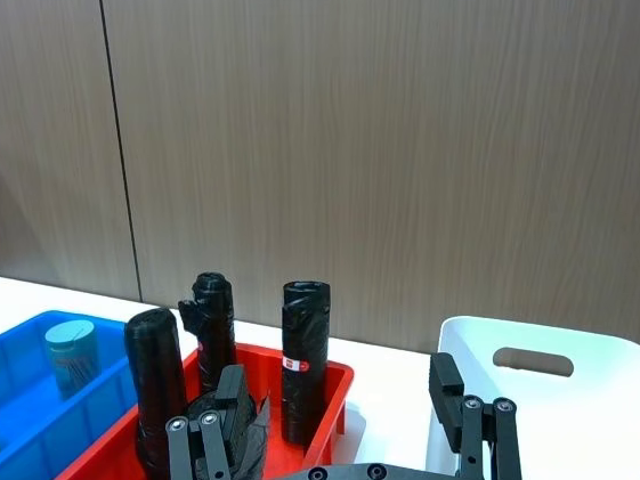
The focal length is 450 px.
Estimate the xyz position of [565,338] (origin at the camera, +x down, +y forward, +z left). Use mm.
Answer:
(100, 452, -250)

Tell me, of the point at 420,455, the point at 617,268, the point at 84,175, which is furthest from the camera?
the point at 84,175

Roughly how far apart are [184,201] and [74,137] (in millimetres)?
203

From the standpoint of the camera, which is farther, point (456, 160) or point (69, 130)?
point (69, 130)

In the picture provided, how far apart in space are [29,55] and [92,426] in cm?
54.8

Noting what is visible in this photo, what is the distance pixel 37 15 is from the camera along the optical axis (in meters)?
0.635

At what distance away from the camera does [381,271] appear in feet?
1.973

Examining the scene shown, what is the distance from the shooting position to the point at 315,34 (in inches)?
20.89

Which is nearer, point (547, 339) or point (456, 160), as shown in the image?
point (547, 339)

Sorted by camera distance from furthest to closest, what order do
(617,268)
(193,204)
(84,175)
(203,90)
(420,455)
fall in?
(84,175)
(193,204)
(203,90)
(617,268)
(420,455)

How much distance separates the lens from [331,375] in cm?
46.6

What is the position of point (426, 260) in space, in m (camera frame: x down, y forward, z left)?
(0.026, 0.576, -0.136)

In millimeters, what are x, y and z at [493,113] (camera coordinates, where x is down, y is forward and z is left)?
(-142, 496, -194)

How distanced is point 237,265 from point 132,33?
0.350 meters

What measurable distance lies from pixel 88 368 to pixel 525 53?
590 mm

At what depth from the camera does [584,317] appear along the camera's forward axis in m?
0.535

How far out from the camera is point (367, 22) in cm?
50.7

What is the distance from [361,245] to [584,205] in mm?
267

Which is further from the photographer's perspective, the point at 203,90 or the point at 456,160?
the point at 203,90

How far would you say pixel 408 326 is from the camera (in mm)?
614

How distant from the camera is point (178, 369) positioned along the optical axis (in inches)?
15.00

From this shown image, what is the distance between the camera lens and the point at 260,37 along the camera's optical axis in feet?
1.811

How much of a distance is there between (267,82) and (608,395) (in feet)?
1.700
